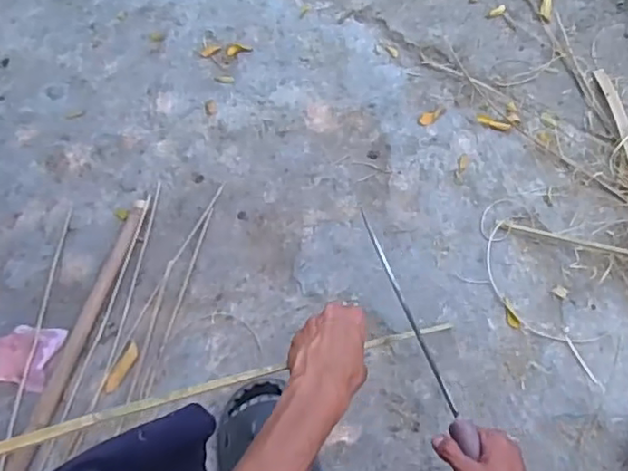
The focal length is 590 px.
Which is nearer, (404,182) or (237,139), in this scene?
(404,182)

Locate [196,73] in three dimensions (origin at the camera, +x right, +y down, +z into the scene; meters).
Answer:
(-0.242, -0.348, 1.310)

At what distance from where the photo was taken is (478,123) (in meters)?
1.101

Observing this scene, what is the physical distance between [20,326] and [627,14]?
1.271 m

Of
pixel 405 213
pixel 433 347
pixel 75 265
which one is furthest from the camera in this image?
pixel 75 265

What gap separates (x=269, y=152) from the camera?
1199mm

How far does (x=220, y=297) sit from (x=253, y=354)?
122 millimetres

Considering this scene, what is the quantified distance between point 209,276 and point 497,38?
74.2 cm

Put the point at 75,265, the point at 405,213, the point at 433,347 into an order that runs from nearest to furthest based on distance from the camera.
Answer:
the point at 433,347, the point at 405,213, the point at 75,265

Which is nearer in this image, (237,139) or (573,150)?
(573,150)

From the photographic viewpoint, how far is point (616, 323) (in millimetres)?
883

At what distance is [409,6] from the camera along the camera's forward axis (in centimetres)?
127.1

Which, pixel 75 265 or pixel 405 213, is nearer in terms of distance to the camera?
pixel 405 213

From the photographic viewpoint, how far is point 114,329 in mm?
1100

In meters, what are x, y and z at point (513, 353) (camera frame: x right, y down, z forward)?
(0.320, 0.189, 0.914)

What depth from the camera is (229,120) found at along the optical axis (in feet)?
4.096

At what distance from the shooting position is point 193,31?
1.375 meters

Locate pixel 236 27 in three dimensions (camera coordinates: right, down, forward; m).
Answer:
(-0.165, -0.470, 1.356)

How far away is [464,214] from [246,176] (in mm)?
432

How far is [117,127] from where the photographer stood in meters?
1.300

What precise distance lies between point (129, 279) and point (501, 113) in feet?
2.467

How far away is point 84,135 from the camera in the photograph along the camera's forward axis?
1308mm

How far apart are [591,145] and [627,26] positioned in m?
0.301
